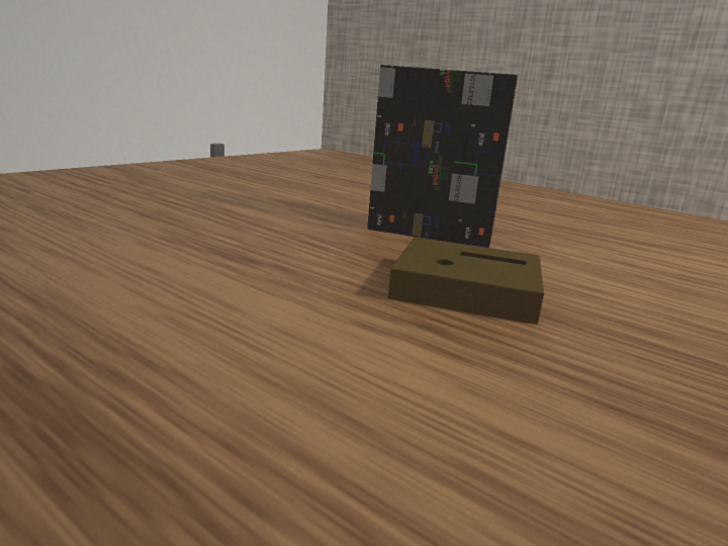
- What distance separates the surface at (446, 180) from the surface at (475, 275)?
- 16.4 centimetres
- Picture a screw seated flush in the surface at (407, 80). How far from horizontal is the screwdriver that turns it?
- 0 degrees
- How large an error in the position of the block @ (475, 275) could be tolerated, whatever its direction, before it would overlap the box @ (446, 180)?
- 8.0 centimetres
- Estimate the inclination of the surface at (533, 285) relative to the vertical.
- 89 degrees
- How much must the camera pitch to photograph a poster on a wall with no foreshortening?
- 20 degrees
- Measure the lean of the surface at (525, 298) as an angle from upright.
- 0 degrees
